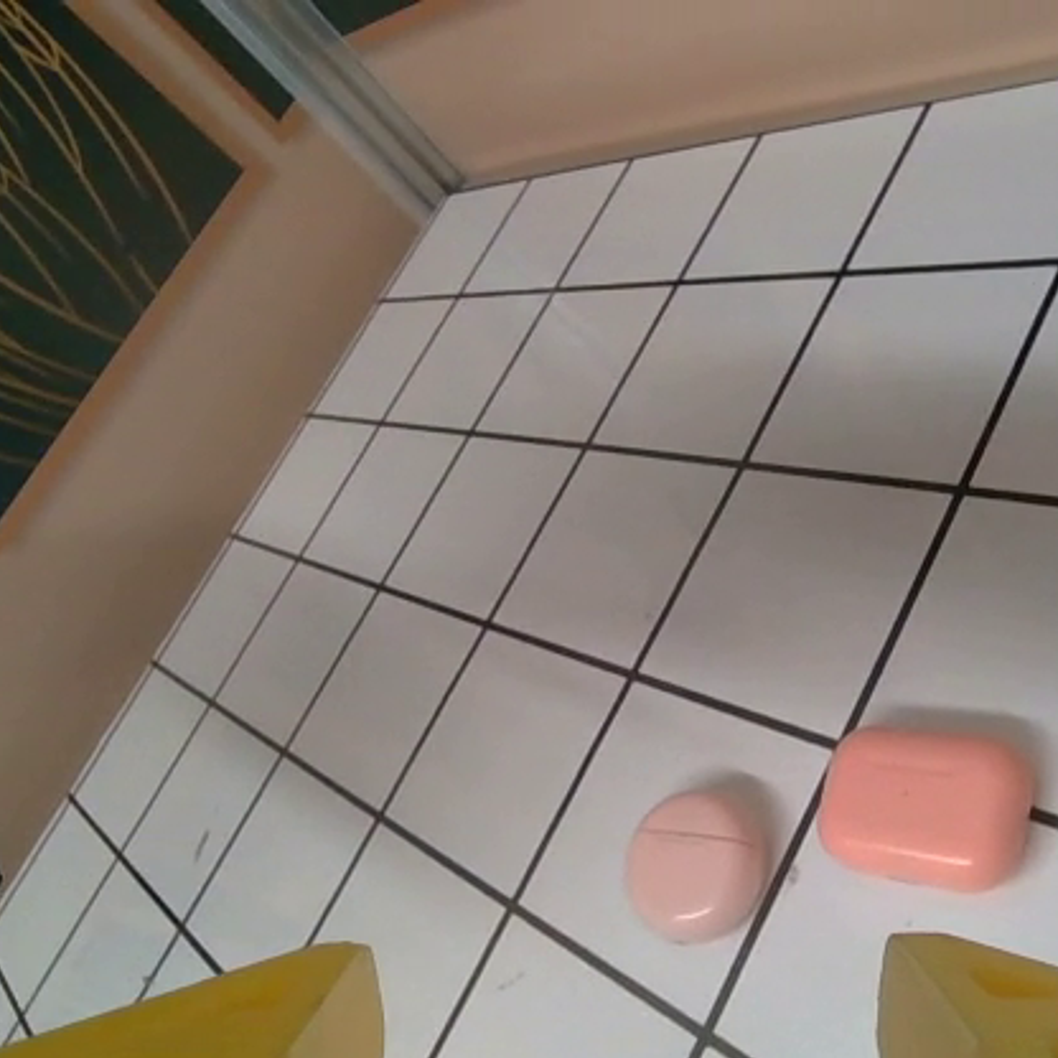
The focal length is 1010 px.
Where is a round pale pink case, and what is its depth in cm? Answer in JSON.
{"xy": [695, 871], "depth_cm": 31.8}
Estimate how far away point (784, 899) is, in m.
0.315
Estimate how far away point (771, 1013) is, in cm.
30.0
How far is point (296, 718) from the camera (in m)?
0.533
